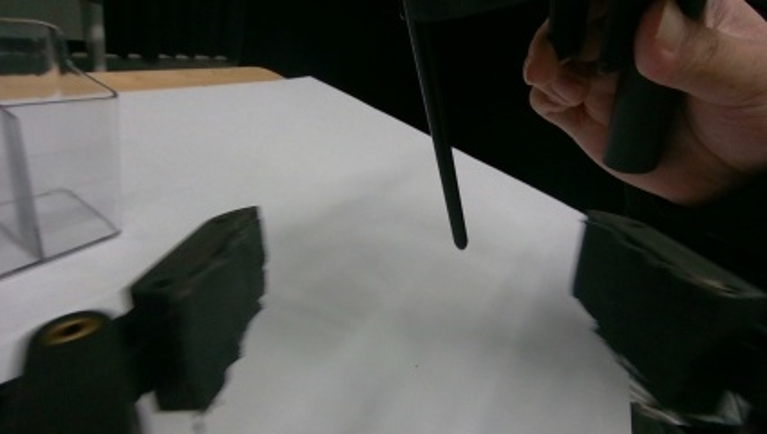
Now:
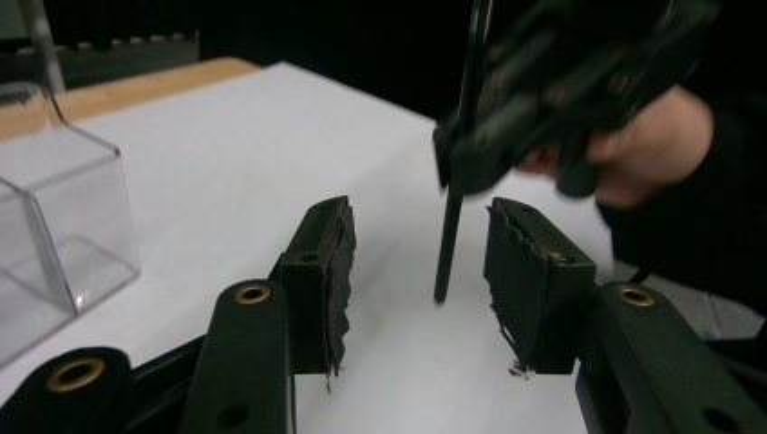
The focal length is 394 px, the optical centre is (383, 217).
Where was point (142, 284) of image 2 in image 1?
[119, 243]
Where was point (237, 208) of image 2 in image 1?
[235, 191]
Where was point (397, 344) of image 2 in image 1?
[376, 345]
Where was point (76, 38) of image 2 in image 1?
[127, 50]
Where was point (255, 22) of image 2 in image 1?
[294, 48]
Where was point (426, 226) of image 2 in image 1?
[427, 238]
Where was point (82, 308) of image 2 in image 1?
[50, 255]
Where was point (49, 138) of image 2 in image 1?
[53, 79]
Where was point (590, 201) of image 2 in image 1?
hidden
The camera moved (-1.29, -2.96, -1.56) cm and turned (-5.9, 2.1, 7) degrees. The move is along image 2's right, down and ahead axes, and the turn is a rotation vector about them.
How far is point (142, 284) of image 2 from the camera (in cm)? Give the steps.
Same point in image 1: (119, 243)
Lens distortion: small
With the camera's turn undone = (119, 243) rotated by (5.9, -2.1, -7) degrees = (102, 236)
Disparity in y = 236 - 284 = -48 px
Pixels from centre = 236 - 217 = 19 px
Depth = (focal length · move down - pixels from centre · move ahead) / disparity = (394 · (-2.96) - 19 · (-1.56)) / (-48) = (-1166.24 - (-29.64)) / (-48) = -1136.6 / (-48) = 23.7 cm
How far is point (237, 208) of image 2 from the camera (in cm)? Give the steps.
Same point in image 1: (235, 191)
Lens distortion: small
With the camera's turn undone = (235, 191) rotated by (5.9, -2.1, -7) degrees = (212, 169)
Disparity in y = 169 - 208 = -39 px
Pixels from centre = 169 - 217 = -48 px
Depth = (focal length · move down - pixels from centre · move ahead) / disparity = (394 · (-2.96) - (-48) · (-1.56)) / (-39) = (-1166.24 - 74.88) / (-39) = -1241.12 / (-39) = 31.8 cm
